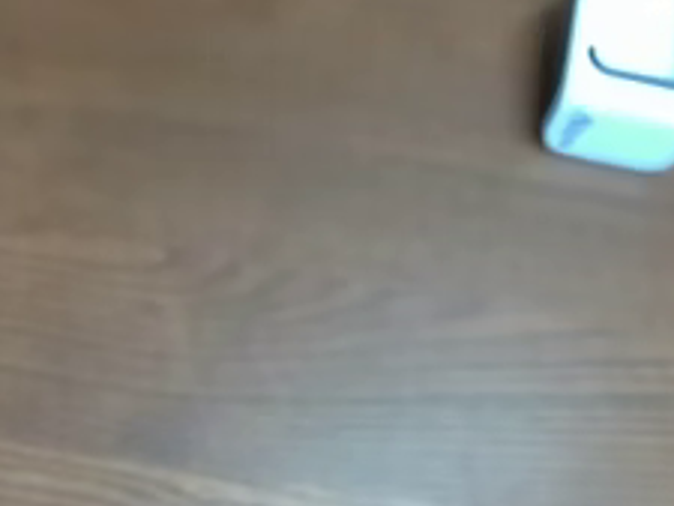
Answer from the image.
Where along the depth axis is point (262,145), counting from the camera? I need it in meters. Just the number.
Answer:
0.596
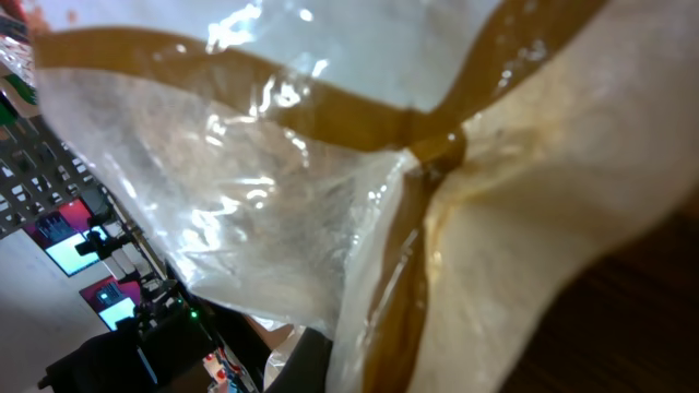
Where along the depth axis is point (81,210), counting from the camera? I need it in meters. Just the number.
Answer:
2.490
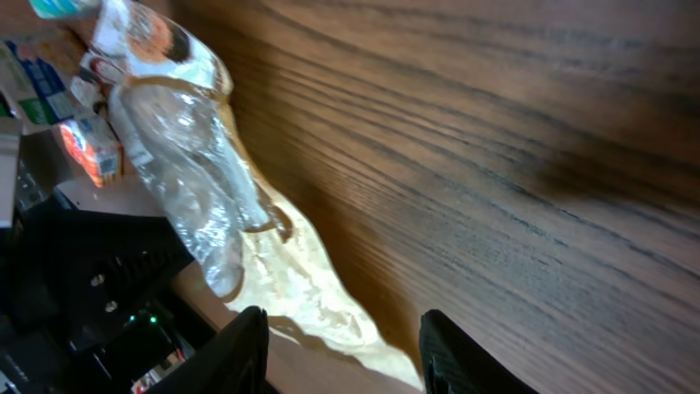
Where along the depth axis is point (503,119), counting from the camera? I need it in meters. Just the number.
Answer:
0.096
